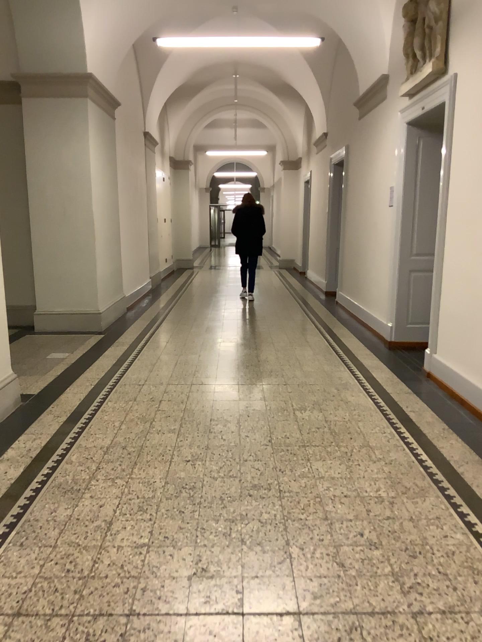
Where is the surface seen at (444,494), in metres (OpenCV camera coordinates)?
(1.03, 0.91, 2.68)

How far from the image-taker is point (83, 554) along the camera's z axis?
220 cm

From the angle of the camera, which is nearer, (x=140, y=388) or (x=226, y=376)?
(x=140, y=388)

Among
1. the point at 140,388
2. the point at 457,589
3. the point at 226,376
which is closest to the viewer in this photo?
the point at 457,589

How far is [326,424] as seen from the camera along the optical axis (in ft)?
11.8

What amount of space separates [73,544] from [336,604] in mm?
1121

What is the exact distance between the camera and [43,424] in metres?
3.57

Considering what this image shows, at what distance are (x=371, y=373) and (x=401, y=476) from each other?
1.90 meters

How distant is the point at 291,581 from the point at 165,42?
4.61m

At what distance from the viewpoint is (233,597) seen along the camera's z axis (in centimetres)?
196

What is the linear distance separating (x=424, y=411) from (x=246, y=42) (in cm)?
352

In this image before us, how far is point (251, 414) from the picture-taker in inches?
148

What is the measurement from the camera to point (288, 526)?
2393 mm

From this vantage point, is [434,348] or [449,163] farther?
[434,348]

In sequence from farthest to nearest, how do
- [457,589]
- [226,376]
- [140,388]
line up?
[226,376] → [140,388] → [457,589]

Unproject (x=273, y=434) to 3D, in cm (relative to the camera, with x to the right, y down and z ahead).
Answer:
(22, 77, 342)

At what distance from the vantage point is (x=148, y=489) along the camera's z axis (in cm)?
273

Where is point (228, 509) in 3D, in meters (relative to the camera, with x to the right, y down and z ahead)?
(-0.06, 0.94, 2.55)

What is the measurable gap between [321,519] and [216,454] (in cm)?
86

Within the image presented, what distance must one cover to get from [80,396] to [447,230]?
10.7 feet

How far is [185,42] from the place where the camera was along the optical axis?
483cm

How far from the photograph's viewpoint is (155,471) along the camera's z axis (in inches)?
115
